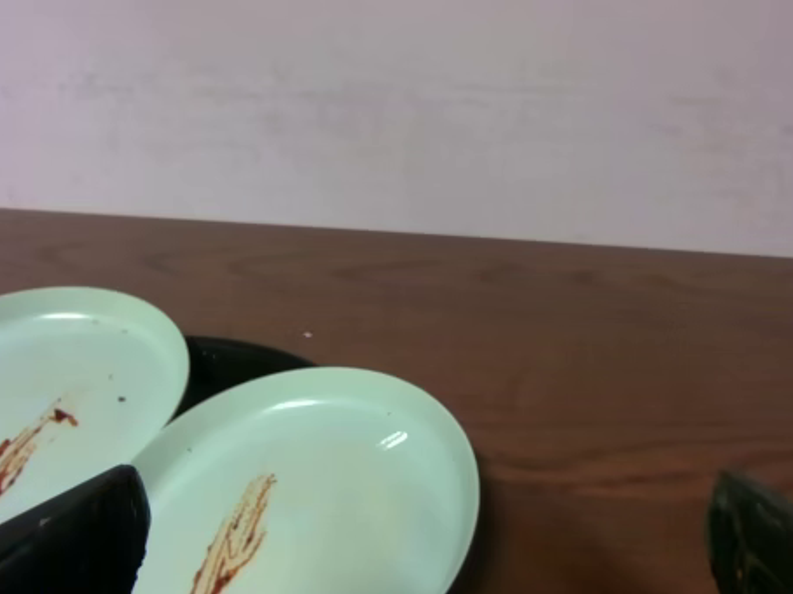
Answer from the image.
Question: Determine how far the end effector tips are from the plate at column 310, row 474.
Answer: approx. 219 millimeters

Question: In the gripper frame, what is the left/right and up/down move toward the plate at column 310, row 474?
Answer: 59 millimeters left; 131 millimeters down

